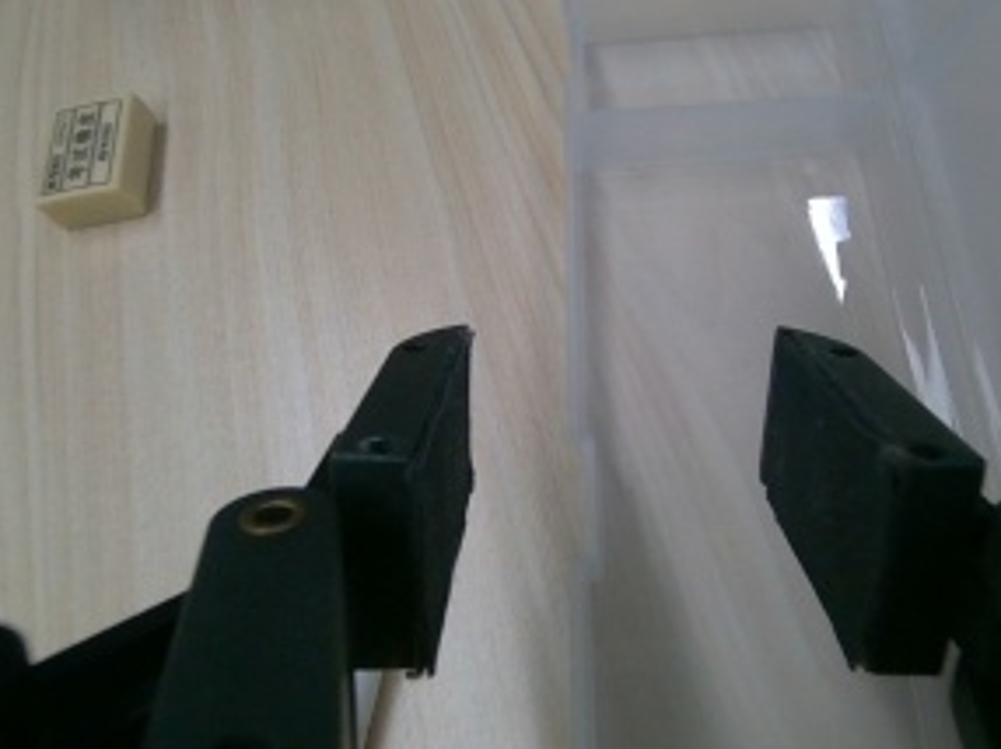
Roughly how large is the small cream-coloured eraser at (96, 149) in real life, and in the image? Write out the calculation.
True span ~ 3.2 cm
Edges: (91, 226), (99, 104)
Span in the image = sqrt((99 - 91)**2 + (226 - 104)**2) = 122 px
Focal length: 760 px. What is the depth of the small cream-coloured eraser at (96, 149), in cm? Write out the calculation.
Distance from the camera = focal length * true span / span in the image = 760 * 3.2 / 122 = 19.9 cm
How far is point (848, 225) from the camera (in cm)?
17.1
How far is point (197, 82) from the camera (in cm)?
21.5
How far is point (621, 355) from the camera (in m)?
0.164
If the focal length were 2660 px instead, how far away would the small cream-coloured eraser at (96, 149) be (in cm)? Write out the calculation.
Distance from the camera = focal length * true span / span in the image = 2660 * 3.2 / 122 = 69.8 cm
